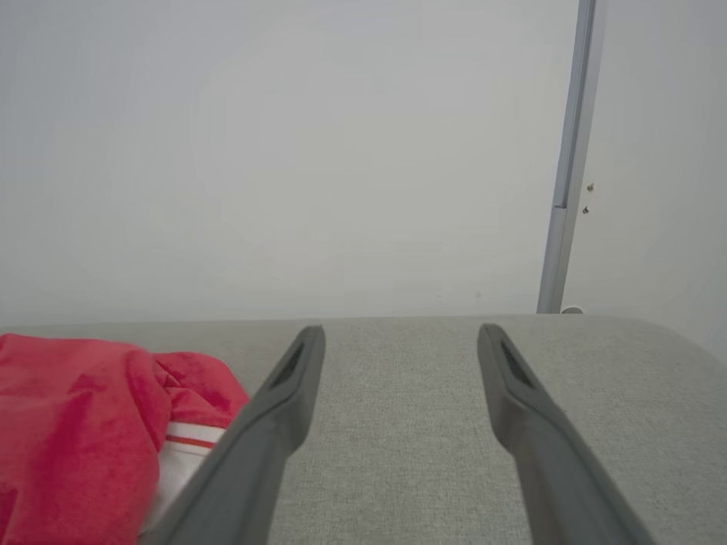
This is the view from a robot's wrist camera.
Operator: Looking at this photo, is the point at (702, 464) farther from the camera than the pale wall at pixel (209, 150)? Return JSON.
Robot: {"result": false}
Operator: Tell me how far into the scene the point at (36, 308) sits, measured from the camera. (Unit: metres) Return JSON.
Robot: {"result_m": 0.655}
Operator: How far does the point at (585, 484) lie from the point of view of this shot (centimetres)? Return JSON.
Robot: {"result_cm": 5.8}
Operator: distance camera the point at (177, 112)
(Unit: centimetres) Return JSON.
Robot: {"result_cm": 53.0}
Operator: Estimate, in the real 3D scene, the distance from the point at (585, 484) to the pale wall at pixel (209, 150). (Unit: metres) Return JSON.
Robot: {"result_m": 0.588}
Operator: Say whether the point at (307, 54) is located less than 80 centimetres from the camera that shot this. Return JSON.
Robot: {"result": true}
